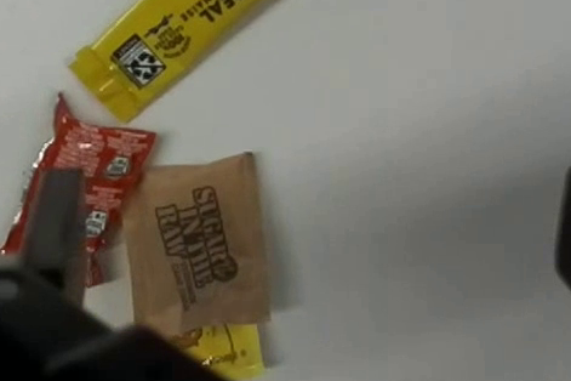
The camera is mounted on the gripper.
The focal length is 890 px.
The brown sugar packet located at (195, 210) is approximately 0.047 m in width.
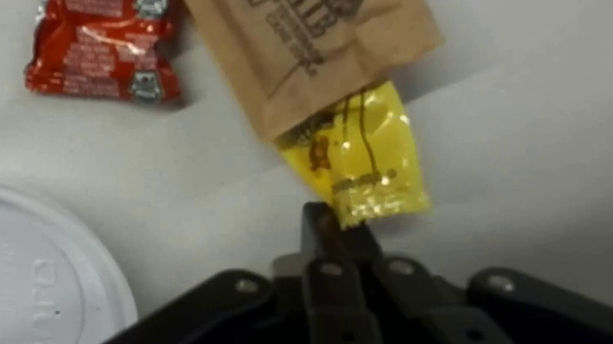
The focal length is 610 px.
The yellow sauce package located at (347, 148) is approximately 0.027 m in width.
